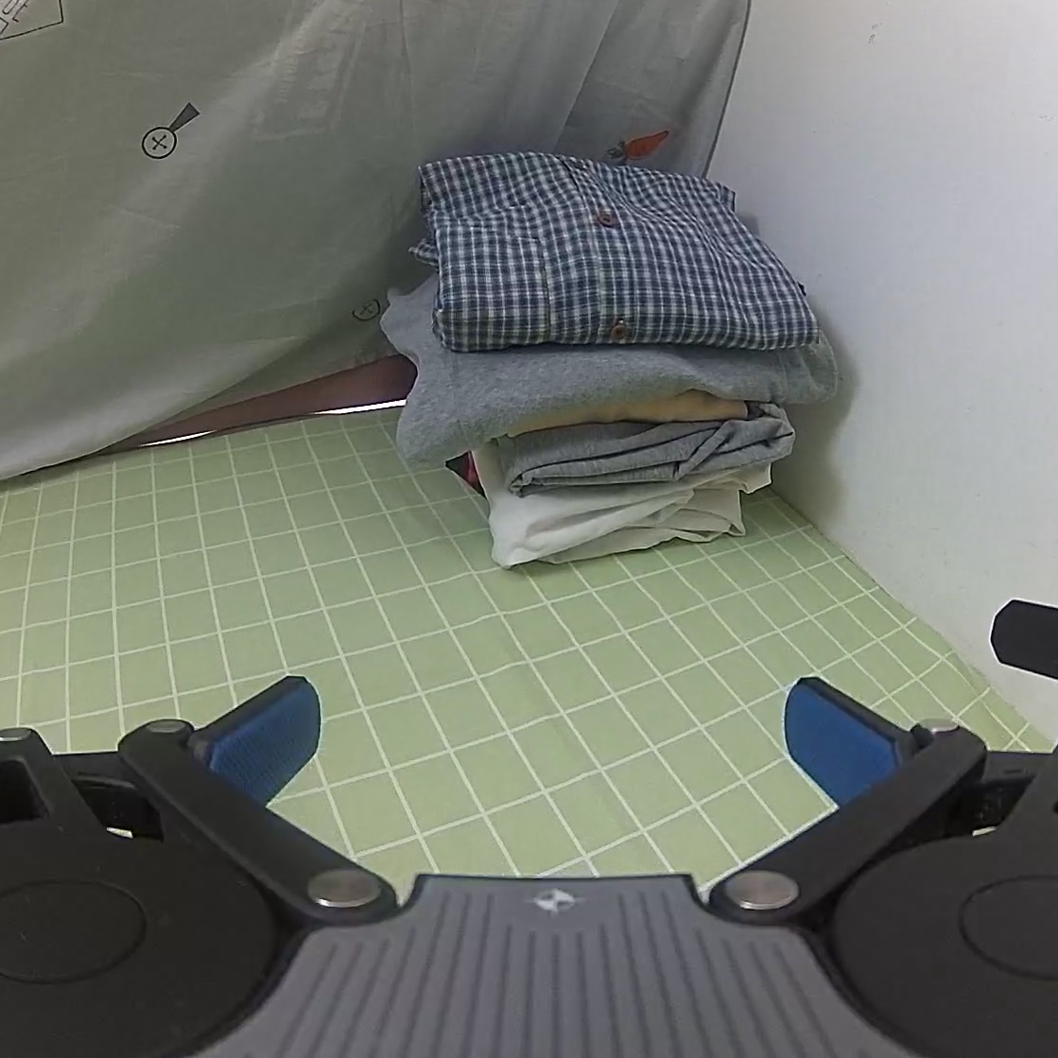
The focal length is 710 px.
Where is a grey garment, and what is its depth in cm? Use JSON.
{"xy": [598, 454], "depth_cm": 51.0}
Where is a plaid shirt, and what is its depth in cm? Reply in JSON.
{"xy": [545, 249], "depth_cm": 47.1}
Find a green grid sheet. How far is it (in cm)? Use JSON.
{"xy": [577, 719], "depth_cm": 39.9}
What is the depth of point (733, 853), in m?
0.34
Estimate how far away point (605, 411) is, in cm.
50.4
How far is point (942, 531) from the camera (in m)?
0.47
